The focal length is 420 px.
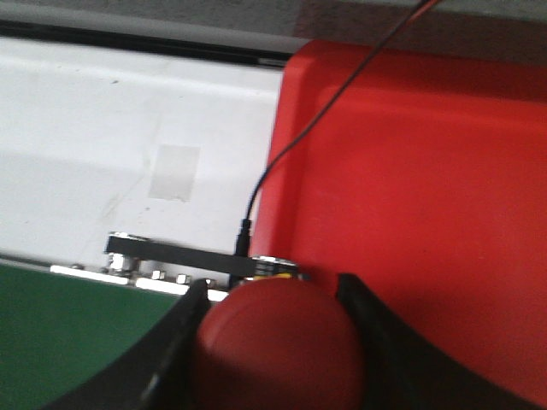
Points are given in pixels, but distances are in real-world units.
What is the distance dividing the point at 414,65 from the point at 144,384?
26.1cm

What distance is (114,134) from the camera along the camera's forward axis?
0.313 m

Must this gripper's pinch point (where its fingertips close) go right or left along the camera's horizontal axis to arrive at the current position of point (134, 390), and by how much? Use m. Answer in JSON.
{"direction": "left", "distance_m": 0.024}

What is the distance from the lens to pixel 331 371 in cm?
8.3

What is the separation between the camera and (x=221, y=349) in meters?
0.084

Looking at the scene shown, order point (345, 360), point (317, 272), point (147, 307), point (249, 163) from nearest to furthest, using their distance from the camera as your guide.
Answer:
point (345, 360) → point (147, 307) → point (317, 272) → point (249, 163)

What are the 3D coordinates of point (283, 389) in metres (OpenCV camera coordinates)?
(0.002, 0.037, 0.081)

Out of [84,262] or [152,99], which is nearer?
[84,262]

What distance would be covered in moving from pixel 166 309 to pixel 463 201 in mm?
200

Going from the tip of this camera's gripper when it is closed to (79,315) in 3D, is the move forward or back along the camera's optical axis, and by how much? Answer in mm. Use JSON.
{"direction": "forward", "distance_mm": 99}

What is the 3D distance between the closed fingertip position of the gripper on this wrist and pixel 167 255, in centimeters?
12.9

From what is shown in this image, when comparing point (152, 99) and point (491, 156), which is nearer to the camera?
point (491, 156)

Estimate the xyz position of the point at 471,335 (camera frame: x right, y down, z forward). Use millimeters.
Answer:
(124, 87, 262)

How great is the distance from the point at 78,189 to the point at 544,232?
318mm

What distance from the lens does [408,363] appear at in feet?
0.234

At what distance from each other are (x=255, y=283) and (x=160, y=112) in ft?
0.811

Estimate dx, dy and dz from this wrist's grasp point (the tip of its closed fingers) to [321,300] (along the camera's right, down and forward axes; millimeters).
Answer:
(8, -9, -24)

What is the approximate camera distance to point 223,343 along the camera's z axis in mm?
84

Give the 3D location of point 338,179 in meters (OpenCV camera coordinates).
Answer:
(0.046, -0.011, 0.290)

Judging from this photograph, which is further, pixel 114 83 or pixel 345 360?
pixel 114 83

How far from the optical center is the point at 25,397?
8.25 inches

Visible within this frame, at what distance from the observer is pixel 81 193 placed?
1.001 ft

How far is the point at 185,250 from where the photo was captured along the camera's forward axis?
0.229 meters

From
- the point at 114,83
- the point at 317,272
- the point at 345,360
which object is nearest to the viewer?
the point at 345,360

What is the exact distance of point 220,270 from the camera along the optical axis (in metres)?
0.217

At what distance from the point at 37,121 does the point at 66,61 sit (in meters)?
0.053

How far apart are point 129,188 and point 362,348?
25.0 cm
